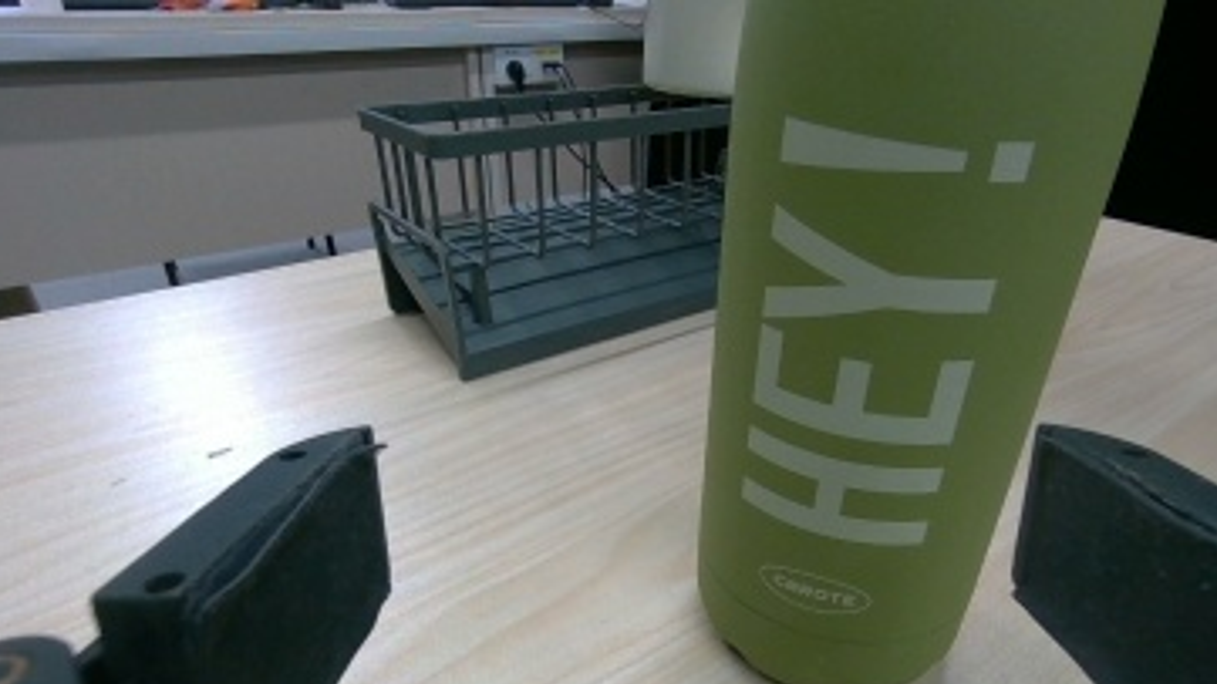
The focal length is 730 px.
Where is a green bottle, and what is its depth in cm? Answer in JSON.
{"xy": [935, 112], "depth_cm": 10.8}
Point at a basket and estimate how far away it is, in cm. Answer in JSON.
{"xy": [517, 291], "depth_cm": 35.1}
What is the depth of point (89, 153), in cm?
125.4
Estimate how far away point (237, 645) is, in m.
0.064
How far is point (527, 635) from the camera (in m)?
0.196
